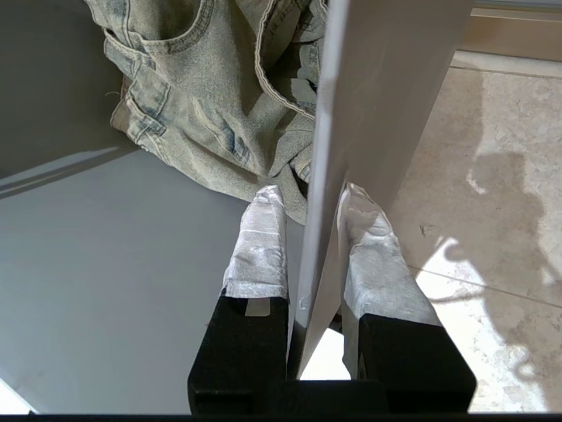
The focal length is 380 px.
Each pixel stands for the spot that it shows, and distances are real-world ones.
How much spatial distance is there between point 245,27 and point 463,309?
54.2 centimetres

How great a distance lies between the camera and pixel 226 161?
358 mm

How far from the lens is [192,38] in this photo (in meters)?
0.266

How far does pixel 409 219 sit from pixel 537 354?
27.2cm

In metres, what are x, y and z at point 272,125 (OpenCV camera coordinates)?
(-0.008, -0.071, 0.313)

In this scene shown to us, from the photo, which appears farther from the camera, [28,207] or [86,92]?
[86,92]

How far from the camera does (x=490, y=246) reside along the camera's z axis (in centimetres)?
60.1

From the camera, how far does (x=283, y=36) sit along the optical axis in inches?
11.27

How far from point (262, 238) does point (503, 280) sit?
609 mm

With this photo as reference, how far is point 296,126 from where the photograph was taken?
32.0 centimetres

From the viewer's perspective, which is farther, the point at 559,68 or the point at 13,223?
the point at 559,68

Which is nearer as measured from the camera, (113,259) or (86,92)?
(113,259)

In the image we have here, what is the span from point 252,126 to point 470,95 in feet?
1.584

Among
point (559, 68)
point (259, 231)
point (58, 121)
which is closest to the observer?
point (259, 231)

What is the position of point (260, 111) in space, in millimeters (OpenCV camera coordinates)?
(-17, -80, 303)

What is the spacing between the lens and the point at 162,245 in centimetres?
30.4

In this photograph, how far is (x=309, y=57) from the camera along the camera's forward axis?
30.1cm

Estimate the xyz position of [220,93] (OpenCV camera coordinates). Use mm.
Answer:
(-46, -89, 286)

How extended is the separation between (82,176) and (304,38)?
236 millimetres

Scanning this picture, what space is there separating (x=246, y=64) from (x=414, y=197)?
45.0cm

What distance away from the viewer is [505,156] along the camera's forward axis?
1.986 feet

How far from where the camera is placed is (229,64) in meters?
0.275

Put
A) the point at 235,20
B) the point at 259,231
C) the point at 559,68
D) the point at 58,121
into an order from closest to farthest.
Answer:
the point at 259,231 < the point at 235,20 < the point at 58,121 < the point at 559,68
